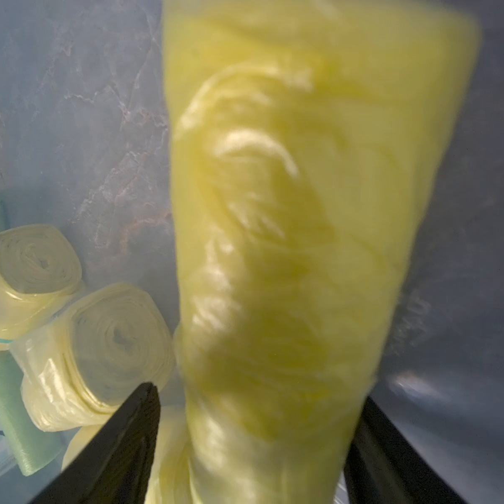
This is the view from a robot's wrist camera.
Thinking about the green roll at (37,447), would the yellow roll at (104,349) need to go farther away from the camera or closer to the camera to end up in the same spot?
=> farther
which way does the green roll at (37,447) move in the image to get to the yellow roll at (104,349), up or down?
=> up
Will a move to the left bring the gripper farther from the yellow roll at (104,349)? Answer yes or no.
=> no
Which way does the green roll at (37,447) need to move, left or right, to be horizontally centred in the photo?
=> right
